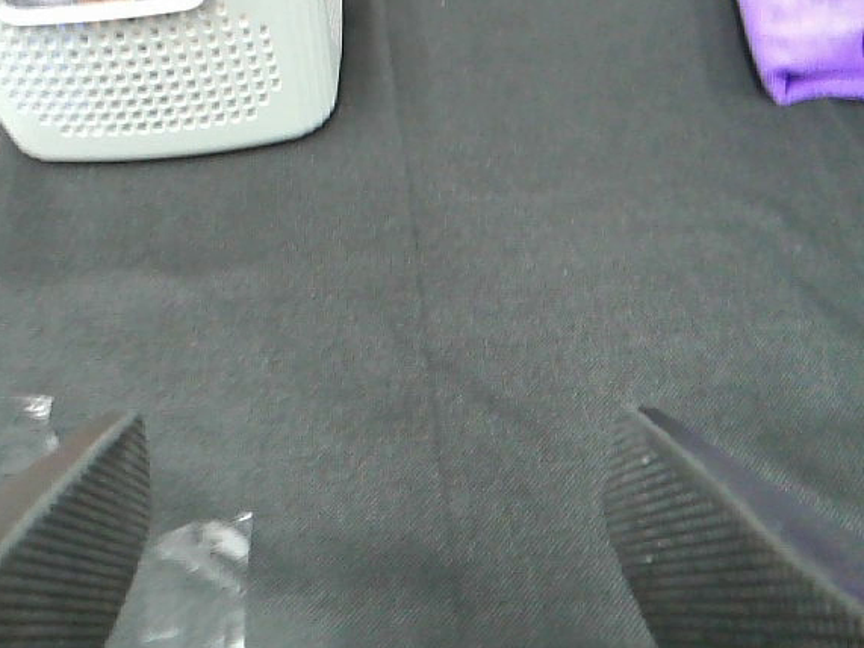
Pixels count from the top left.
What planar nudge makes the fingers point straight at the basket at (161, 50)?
94 mm to the left; 43 mm up
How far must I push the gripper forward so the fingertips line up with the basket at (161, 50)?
254 mm
